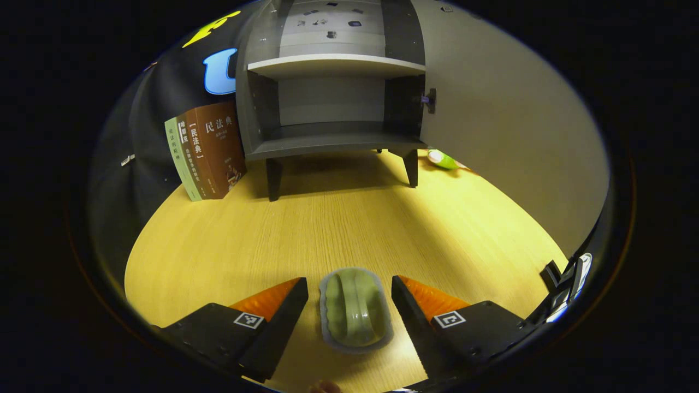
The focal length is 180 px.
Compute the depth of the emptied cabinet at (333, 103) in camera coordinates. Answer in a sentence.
The camera sees the emptied cabinet at (333, 103) at a depth of 482 millimetres.
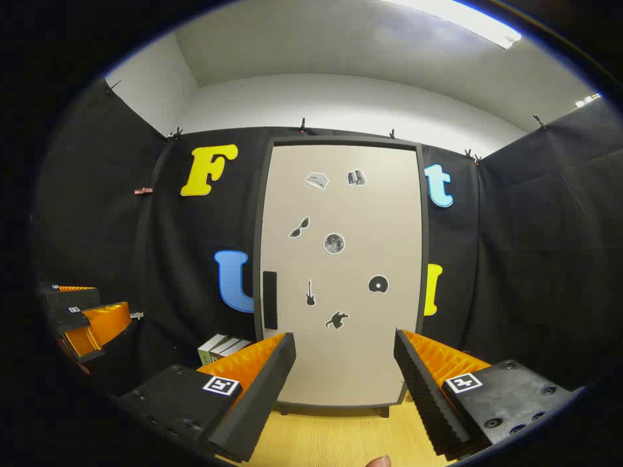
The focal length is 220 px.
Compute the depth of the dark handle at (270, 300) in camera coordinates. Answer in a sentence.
The camera sees the dark handle at (270, 300) at a depth of 426 millimetres.
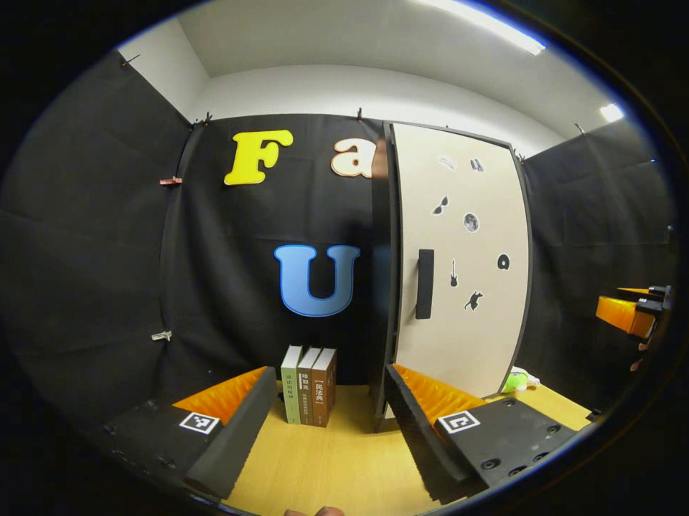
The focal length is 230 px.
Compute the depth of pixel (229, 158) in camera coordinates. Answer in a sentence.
The camera sees pixel (229, 158) at a depth of 784 millimetres.
